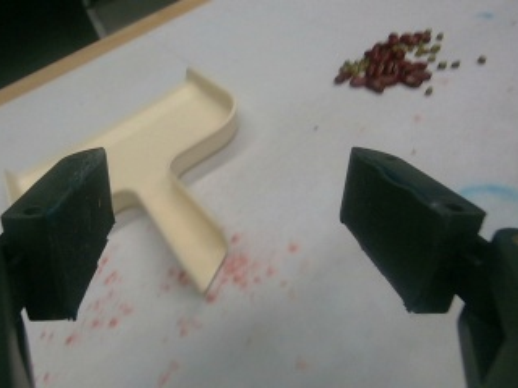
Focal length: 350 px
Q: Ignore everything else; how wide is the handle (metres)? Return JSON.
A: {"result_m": 0.029}
